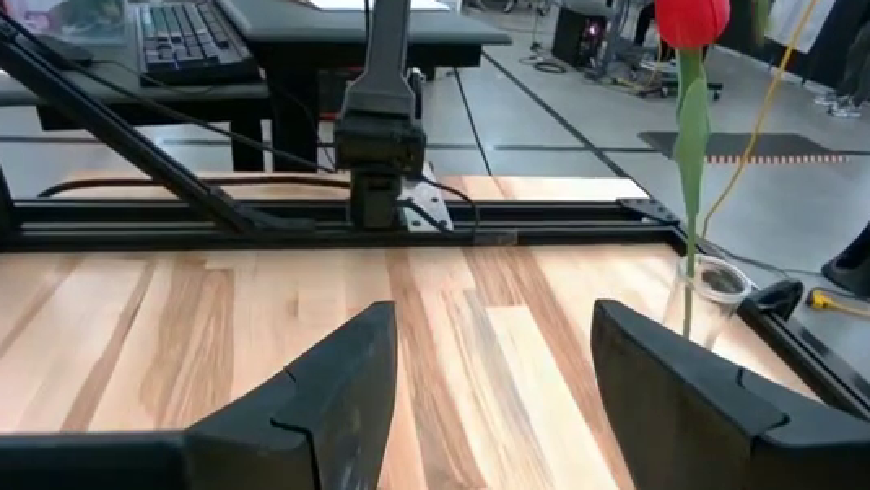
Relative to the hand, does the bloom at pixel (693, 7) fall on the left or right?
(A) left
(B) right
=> (B)
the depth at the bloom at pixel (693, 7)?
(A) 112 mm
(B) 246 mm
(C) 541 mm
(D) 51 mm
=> (B)
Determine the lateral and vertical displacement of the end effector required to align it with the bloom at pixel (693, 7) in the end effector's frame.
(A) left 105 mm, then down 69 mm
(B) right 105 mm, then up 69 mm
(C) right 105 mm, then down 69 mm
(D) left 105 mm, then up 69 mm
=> (B)
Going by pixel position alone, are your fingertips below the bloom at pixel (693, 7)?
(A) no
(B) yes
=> (B)
